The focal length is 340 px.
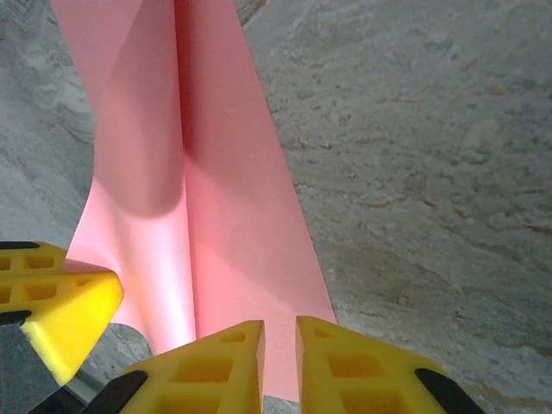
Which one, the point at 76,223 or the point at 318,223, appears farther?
the point at 76,223

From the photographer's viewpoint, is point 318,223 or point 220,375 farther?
point 318,223

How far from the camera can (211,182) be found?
12.4 cm

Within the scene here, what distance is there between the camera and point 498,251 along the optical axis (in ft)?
0.238

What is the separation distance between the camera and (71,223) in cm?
22.0

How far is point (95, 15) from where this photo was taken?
144 mm

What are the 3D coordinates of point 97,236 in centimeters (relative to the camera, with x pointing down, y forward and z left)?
(1.2, 13.7, 7.4)

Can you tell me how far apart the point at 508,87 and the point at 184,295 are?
0.421 feet

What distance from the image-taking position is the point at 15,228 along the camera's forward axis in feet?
1.019

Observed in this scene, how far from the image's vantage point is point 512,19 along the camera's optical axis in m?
0.062

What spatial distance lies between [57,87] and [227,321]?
6.23 inches

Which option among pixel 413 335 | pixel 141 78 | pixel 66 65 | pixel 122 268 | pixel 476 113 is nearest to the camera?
pixel 476 113

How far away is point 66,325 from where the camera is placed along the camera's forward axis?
12.0 cm

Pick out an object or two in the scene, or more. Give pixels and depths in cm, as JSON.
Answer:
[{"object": "sheet", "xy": [216, 216], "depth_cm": 12.7}]

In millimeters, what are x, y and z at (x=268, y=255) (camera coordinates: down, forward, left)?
(17, 116, 3)

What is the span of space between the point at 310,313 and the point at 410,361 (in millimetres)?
47

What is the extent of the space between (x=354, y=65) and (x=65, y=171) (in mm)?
193

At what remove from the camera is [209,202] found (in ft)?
0.417
